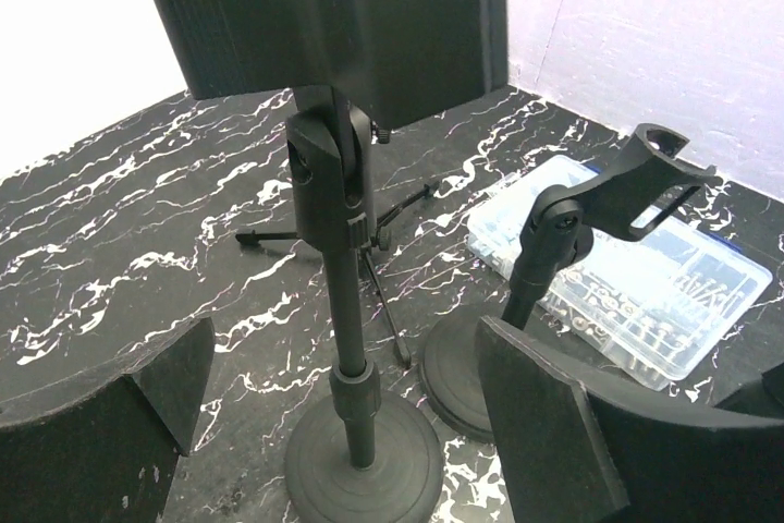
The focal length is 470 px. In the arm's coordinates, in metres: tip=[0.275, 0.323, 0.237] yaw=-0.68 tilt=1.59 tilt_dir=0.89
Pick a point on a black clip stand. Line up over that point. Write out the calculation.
Black clip stand: pixel (353, 482)
Spot straight below the gripper: (363, 505)
Gap right in the picture: about -0.006 m
Gap up in the picture: about 0.013 m
Picture right, in the arm's axes = (cos(yaw), sin(yaw)) = (cos(-0.68), sin(-0.68)) = (0.778, -0.629)
Picture up, in the arm's axes = (-sin(yaw), cos(yaw)) = (0.629, 0.778)
Move = gap right * picture right + gap up * picture up = -0.006 * (0.778, -0.629) + 0.013 * (0.629, 0.778) = (0.004, 0.014) m
Target = tip + move = (0.275, 0.323) + (0.004, 0.014) = (0.279, 0.337) m
Length of the move = sqrt(0.004^2 + 0.014^2) = 0.015 m
Lined up before moving (within 0.02 m)? 0.015 < 0.02, so yes
